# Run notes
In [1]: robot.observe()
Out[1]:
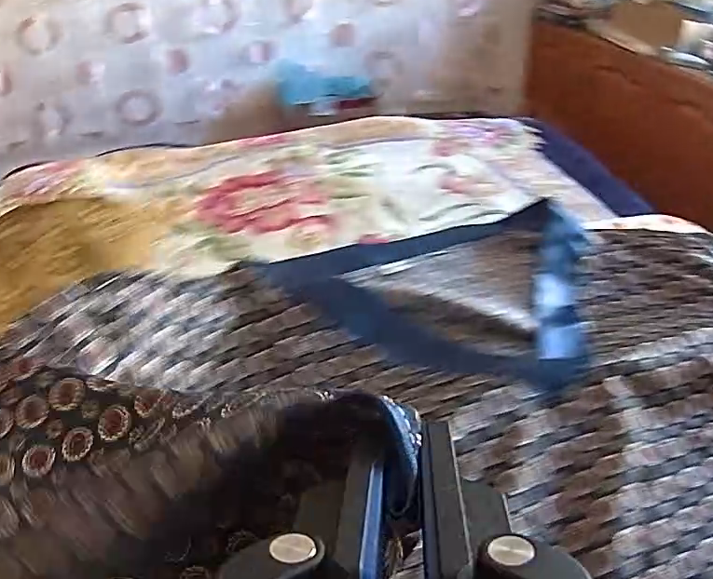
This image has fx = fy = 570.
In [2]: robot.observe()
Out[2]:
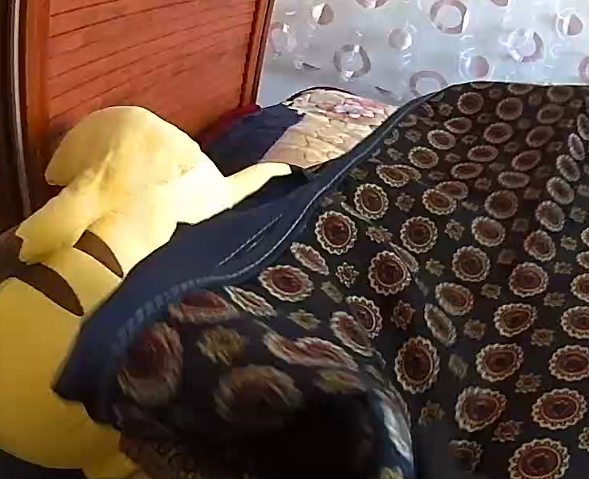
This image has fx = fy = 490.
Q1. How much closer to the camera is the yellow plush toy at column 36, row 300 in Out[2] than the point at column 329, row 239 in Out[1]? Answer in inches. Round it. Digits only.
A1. 27

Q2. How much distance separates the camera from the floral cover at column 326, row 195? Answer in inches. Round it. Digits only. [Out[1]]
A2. 46

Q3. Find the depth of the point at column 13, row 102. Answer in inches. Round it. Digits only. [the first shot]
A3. 67

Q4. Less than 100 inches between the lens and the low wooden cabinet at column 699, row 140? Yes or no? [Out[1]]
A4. Yes

